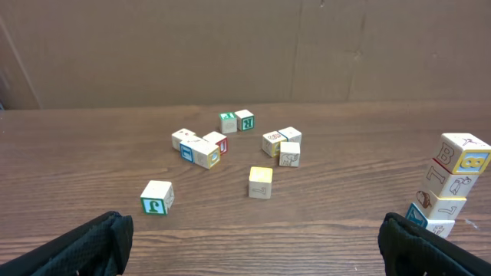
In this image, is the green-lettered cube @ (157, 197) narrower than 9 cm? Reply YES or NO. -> YES
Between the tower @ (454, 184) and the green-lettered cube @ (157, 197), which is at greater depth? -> green-lettered cube
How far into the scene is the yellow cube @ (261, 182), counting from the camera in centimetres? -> 32.5
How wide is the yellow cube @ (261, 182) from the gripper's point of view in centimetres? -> 3.0
